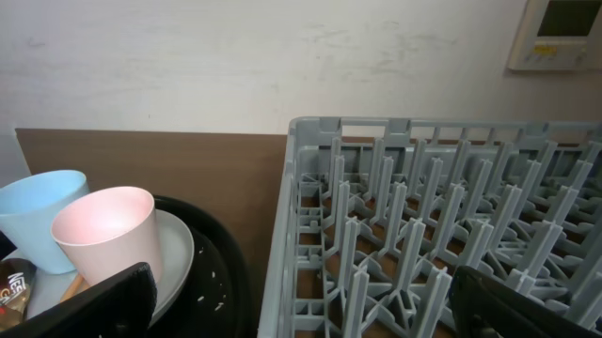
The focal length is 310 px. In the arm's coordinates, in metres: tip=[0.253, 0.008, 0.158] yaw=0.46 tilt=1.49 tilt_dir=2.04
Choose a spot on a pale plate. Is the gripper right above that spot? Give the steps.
Pale plate: at (51, 285)
Where the gripper would land: below the image
Offset right in the image: about -0.236 m
Offset up in the image: about 0.128 m
Image right, in the arm's axes = (cos(yaw), sin(yaw)) = (cos(0.46), sin(0.46)) = (0.896, 0.444)
Image up, in the arm's axes = (-sin(yaw), cos(yaw)) = (-0.444, 0.896)
Move = offset right * image right + offset up * image up = -0.236 * (0.896, 0.444) + 0.128 * (-0.444, 0.896) = (-0.268, 0.010) m
Goal = tip + move = (0.253, 0.008) + (-0.268, 0.010) = (-0.015, 0.018) m
Distance to move = sqrt((-0.268)^2 + 0.010^2) = 0.268 m
Lined up (within 0.02 m)? 0.268 >= 0.02, so no
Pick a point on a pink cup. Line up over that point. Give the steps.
Pink cup: at (103, 230)
Where the gripper would land: below the image
Offset right in the image: about -0.183 m
Offset up in the image: about 0.151 m
Image right, in the arm's axes = (cos(yaw), sin(yaw)) = (cos(0.46), sin(0.46)) = (0.896, 0.444)
Image up, in the arm's axes = (-sin(yaw), cos(yaw)) = (-0.444, 0.896)
Move = offset right * image right + offset up * image up = -0.183 * (0.896, 0.444) + 0.151 * (-0.444, 0.896) = (-0.231, 0.054) m
Goal = tip + move = (0.253, 0.008) + (-0.231, 0.054) = (0.022, 0.062) m
Distance to move = sqrt((-0.231)^2 + 0.054^2) = 0.237 m
Lined up already (within 0.02 m)? 0.237 >= 0.02, so no
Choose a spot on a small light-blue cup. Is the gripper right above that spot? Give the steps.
Small light-blue cup: at (34, 197)
Where the gripper would land: below the image
Offset right in the image: about -0.266 m
Offset up in the image: about 0.181 m
Image right, in the arm's axes = (cos(yaw), sin(yaw)) = (cos(0.46), sin(0.46)) = (0.896, 0.444)
Image up, in the arm's axes = (-sin(yaw), cos(yaw)) = (-0.444, 0.896)
Move = offset right * image right + offset up * image up = -0.266 * (0.896, 0.444) + 0.181 * (-0.444, 0.896) = (-0.319, 0.044) m
Goal = tip + move = (0.253, 0.008) + (-0.319, 0.044) = (-0.066, 0.052) m
Distance to move = sqrt((-0.319)^2 + 0.044^2) = 0.322 m
Lined up (within 0.02 m)? 0.322 >= 0.02, so no
